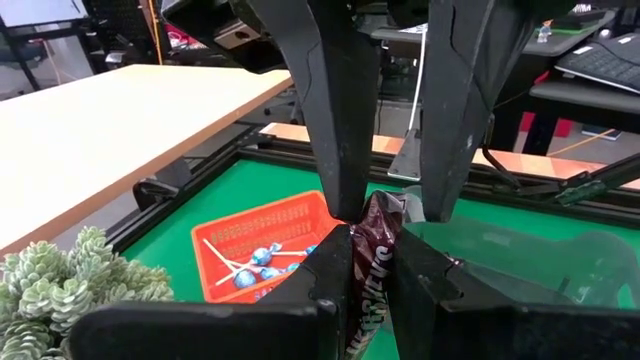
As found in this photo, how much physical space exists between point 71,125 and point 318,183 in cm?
64.7

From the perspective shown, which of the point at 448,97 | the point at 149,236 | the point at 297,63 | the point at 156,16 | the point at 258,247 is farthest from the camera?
the point at 156,16

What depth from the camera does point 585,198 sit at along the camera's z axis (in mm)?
397

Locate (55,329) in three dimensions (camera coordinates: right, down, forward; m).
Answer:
(-0.152, 0.083, 0.182)

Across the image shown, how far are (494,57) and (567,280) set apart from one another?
32.9 centimetres

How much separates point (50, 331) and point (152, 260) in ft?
0.699

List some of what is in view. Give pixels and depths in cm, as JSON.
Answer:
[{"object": "orange tray", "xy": [241, 235], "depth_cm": 37.4}, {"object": "dark brown mini bar", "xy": [375, 275], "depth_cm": 9.0}]

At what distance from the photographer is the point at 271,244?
39.5 centimetres

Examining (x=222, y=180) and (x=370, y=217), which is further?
(x=222, y=180)

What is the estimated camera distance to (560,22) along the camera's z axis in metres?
0.734

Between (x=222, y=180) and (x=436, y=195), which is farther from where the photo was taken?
(x=222, y=180)

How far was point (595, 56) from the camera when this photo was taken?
0.691 m

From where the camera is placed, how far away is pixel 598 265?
28.4 cm

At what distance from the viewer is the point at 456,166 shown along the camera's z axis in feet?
0.260

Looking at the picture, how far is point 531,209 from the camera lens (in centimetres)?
42.7

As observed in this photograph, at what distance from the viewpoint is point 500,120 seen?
0.747 meters

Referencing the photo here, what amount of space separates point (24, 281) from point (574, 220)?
1.789ft

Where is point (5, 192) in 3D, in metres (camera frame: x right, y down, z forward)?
(-0.505, 0.015, 0.510)
